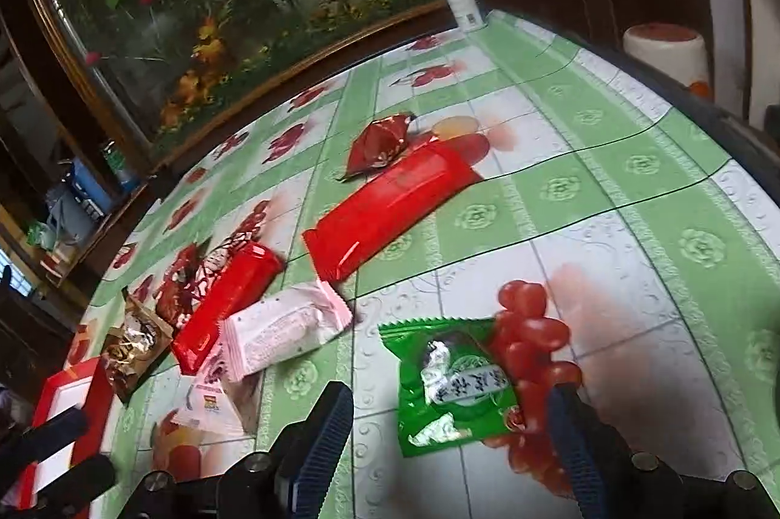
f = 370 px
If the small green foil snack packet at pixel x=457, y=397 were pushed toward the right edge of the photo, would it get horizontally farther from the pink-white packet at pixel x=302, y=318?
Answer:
Yes.
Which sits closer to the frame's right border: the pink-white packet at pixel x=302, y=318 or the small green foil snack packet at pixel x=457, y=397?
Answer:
The small green foil snack packet.
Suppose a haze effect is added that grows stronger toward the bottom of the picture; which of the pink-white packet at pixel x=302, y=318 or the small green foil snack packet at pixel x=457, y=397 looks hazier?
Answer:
The small green foil snack packet.
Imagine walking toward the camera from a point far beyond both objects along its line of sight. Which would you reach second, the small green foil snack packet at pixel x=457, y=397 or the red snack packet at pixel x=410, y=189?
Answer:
The small green foil snack packet.
